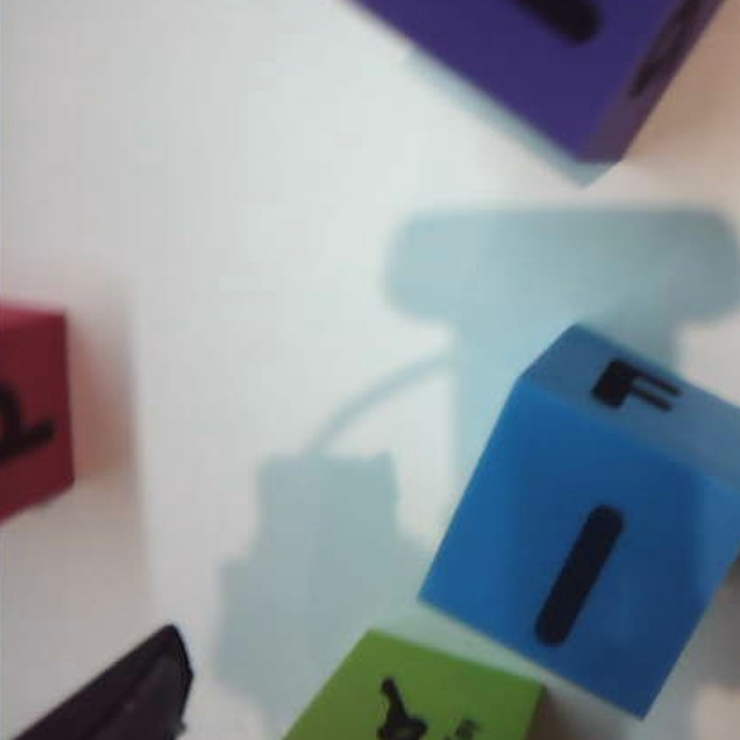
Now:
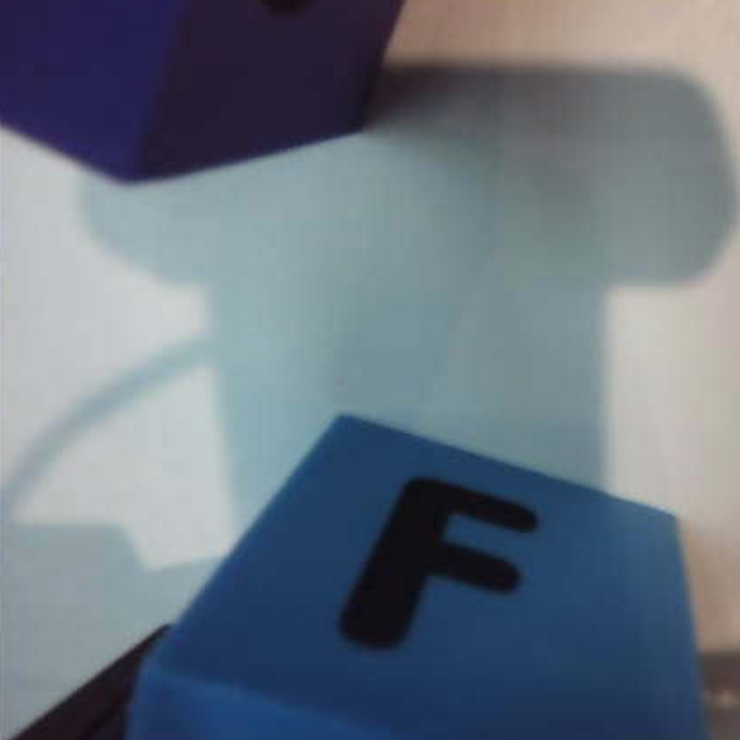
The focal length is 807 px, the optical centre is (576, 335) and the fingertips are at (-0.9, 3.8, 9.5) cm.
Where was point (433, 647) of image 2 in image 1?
[634, 415]
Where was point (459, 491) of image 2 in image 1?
[638, 371]
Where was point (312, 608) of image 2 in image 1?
[579, 384]
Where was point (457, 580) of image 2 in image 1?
[642, 399]
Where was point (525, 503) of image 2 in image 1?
[673, 386]
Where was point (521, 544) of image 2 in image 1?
[672, 399]
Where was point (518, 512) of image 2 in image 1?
[670, 387]
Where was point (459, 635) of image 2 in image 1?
[645, 415]
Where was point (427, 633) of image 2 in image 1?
[631, 411]
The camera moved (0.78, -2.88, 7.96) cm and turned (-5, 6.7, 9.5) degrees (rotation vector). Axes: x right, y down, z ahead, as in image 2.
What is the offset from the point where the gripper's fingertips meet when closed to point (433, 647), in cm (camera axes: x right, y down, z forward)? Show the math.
Same point in image 1: (634, 415)
Lens distortion: small
With the camera's turn undone = (634, 415) rotated by (5, -6.7, -9.5) degrees = (546, 342)
Shift in y = 342 - 647 = -305 px
Pixels from centre = 342 - 335 = 7 px
Depth = (focal length * move down - pixels from centre * move ahead) / shift = (807 * (-2.88) - 7 * 7.96) / (-305) = (-2324.16 - 55.72) / (-305) = -2379.88 / (-305) = 7.8 cm
Right of the camera = (x - centre x) * depth / focal length = (433 - 576) * 7.8 / 807 = -1.4 cm
Down from the camera = (y - centre y) * depth / focal length = (647 - 335) * 7.8 / 807 = 3.0 cm
Offset = (right, down, depth) - fingertips = (-1.4, 3.0, 7.8) - (-0.9, 3.8, 9.5) = (-0.5, -0.8, -1.7) cm
Would the fingertips close on that exact spot? maybe
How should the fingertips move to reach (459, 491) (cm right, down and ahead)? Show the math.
Same point in image 1: (638, 371)
Lens distortion: small
With the camera's turn undone = (638, 371) rotated by (5, -6.7, -9.5) degrees = (543, 298)
Shift in y = 298 - 491 = -193 px
Pixels from centre = 298 - 335 = -37 px
Depth = (focal length * move down - pixels from centre * move ahead) / shift = (807 * (-2.88) - (-37) * 7.96) / (-193) = (-2324.16 - (-294.52)) / (-193) = -2029.64 / (-193) = 10.5 cm
Right of the camera = (x - centre x) * depth / focal length = (459 - 576) * 10.5 / 807 = -1.5 cm
Down from the camera = (y - centre y) * depth / focal length = (491 - 335) * 10.5 / 807 = 2.0 cm
Offset = (right, down, depth) - fingertips = (-1.5, 2.0, 10.5) - (-0.9, 3.8, 9.5) = (-0.6, -1.8, 1.0) cm
Would the fingertips close on that exact spot? no
